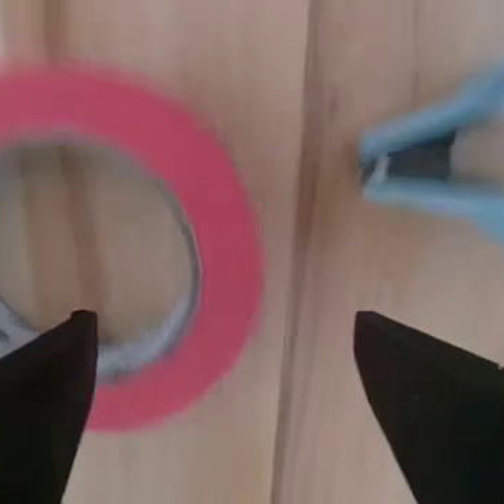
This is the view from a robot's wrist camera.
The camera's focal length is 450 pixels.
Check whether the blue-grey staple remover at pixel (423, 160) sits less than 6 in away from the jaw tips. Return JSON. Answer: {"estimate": true}
